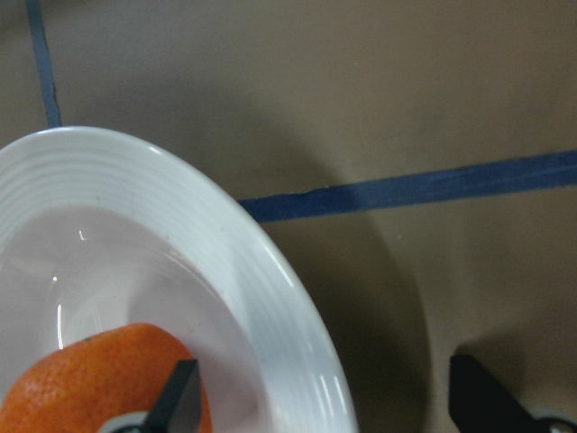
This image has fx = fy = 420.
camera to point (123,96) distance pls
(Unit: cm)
Its depth is about 18.4 cm.
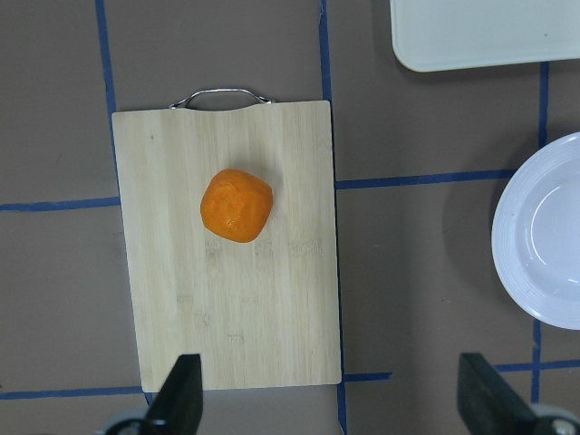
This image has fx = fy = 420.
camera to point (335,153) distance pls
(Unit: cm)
Its depth is about 47.7 cm.
